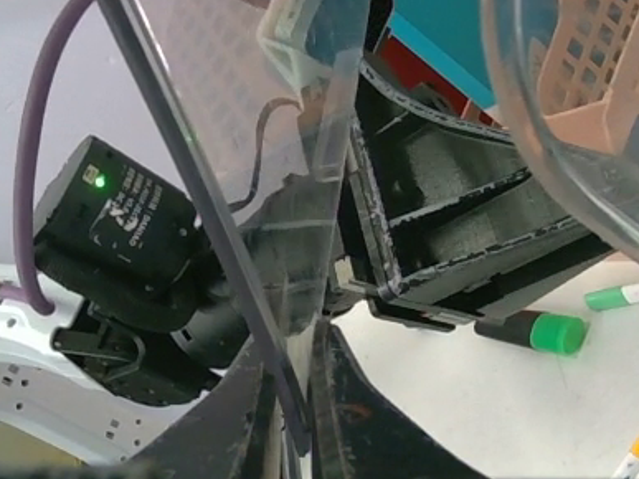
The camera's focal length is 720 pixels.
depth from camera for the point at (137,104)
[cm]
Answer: Approximately 83.1 centimetres
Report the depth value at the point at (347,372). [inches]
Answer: Approximately 4.3 inches
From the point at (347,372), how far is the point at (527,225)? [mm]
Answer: Approximately 133 millimetres
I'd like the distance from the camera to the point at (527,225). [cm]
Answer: Approximately 22.6 centimetres
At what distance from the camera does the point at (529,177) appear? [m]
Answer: Approximately 0.229 metres
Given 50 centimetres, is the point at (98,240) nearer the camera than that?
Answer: Yes
